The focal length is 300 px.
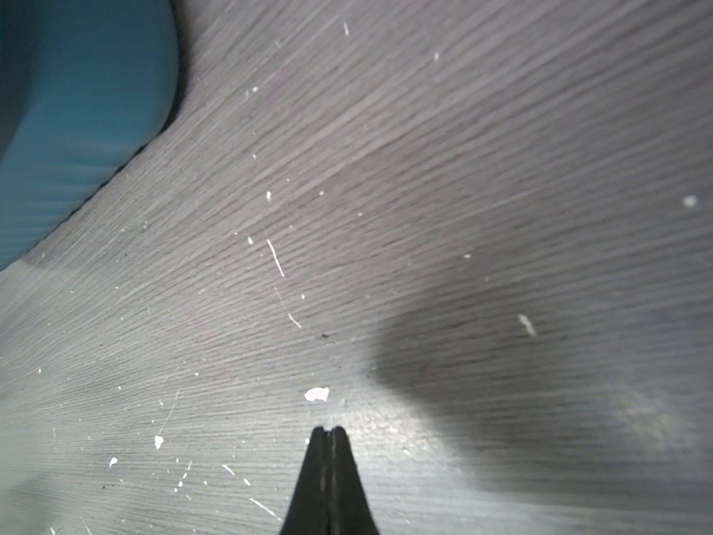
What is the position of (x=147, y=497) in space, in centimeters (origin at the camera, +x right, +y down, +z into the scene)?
(-14.9, 15.3, 19.9)

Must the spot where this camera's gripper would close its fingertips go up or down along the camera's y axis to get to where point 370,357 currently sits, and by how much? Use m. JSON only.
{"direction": "up", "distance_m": 0.020}

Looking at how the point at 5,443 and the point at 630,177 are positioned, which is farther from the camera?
the point at 5,443

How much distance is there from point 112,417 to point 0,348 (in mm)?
259

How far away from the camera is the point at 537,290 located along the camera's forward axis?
8.8 cm

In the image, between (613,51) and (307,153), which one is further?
(307,153)

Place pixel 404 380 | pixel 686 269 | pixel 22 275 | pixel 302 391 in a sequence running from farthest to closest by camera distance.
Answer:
pixel 22 275, pixel 302 391, pixel 404 380, pixel 686 269

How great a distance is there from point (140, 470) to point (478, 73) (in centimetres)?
28.8

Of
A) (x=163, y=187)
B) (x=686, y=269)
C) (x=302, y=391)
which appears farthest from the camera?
(x=163, y=187)

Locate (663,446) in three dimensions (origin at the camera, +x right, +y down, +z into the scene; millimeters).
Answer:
(76, 41, 81)

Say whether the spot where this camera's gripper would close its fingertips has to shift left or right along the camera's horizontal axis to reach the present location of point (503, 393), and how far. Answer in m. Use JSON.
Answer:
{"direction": "right", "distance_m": 0.052}

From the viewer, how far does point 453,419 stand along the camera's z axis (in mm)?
102

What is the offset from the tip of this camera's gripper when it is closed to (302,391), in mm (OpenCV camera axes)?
(-16, -1, 34)

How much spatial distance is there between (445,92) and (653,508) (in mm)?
117

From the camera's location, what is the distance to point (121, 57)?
10.4 centimetres

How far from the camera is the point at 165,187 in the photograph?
15.3cm

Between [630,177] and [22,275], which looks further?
[22,275]

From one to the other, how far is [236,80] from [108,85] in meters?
0.047

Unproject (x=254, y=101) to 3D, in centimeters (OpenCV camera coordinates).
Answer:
(-4.3, -6.5, 12.2)

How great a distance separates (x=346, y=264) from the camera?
0.113m

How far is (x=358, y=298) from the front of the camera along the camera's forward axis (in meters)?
0.112

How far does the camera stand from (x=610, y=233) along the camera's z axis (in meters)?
0.080

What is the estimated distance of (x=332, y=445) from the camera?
82 millimetres

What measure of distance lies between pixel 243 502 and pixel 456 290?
0.506 feet

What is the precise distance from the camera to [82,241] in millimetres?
200

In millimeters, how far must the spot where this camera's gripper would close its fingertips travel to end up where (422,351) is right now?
40
